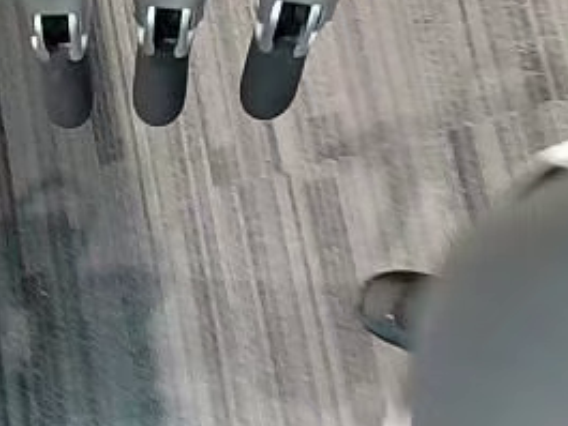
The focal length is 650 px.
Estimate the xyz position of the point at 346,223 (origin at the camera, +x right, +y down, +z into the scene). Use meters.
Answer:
(0.054, 0.011, 0.643)

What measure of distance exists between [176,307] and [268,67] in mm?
490

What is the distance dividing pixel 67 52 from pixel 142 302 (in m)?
0.502

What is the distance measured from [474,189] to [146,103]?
1.681 feet

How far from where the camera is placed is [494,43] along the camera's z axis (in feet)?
2.192

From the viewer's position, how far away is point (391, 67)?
0.663 m

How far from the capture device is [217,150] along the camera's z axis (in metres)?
0.652

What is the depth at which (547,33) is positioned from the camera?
67.0 centimetres

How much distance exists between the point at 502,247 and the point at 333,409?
1.626 feet

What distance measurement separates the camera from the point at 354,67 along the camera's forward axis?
26.08 inches

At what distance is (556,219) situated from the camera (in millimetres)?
150

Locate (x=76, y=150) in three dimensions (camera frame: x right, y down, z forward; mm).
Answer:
(-214, -67, 653)

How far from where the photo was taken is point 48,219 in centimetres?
64.3

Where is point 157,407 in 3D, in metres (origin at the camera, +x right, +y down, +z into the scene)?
(-0.122, 0.193, 0.618)

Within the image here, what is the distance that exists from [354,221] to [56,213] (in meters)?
0.296

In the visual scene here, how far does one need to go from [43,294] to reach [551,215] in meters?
0.573

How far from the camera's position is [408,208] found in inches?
25.39

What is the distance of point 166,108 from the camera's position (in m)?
0.178
